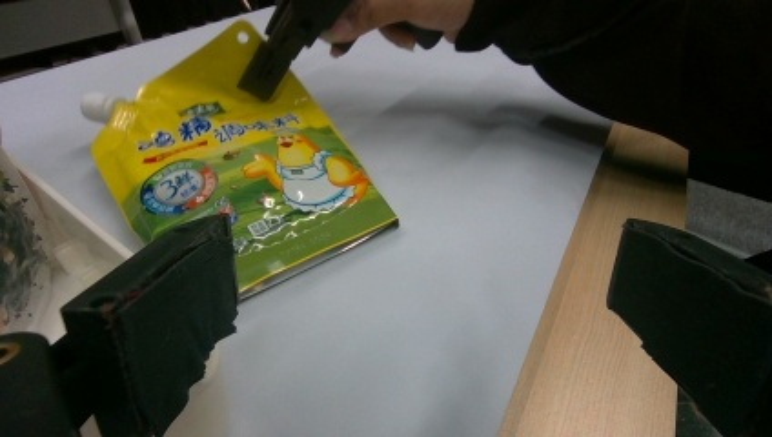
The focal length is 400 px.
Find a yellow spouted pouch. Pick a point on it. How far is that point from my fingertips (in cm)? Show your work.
Where the fingertips would meet: at (422, 241), depth: about 11.2 cm
Yellow spouted pouch: at (204, 150), depth: about 25.5 cm
Forward = object depth - fingertip depth = 25.5 - 11.2 = 14.3 cm
Right of the fingertips: about -12.7 cm
Down from the fingertips: about -5.1 cm
Distance = sqrt(forward^2 + right^2 + down^2) = sqrt(14.3^2 + (-12.7)^2 + (-5.1)^2) = 19.8 cm
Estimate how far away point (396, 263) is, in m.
0.225
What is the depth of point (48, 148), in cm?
28.9
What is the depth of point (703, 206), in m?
1.231
